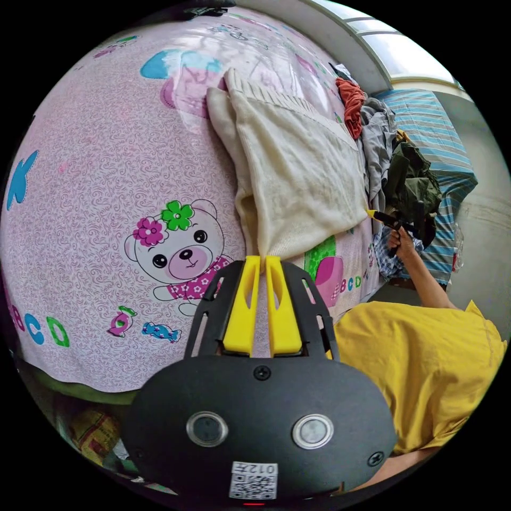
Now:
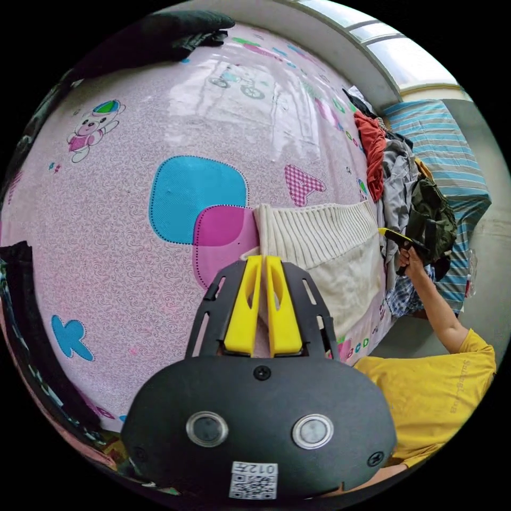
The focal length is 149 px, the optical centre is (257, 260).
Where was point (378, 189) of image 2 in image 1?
[356, 130]
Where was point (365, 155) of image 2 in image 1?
[344, 105]
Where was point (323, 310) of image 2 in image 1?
on the gripper
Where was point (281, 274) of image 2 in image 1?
moved
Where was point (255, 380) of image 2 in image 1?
on the gripper
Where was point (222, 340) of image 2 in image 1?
on the gripper
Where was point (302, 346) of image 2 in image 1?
on the gripper
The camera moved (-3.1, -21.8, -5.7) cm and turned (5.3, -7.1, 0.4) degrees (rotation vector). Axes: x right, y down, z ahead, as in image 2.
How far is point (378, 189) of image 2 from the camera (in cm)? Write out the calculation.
Match in image 1: (356, 130)
Lens distortion: too large to triangulate
Depth ≈ 43.2 cm
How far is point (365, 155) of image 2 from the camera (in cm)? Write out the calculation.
Match in image 1: (344, 105)
Lens distortion: too large to triangulate
Depth ≈ 44.4 cm
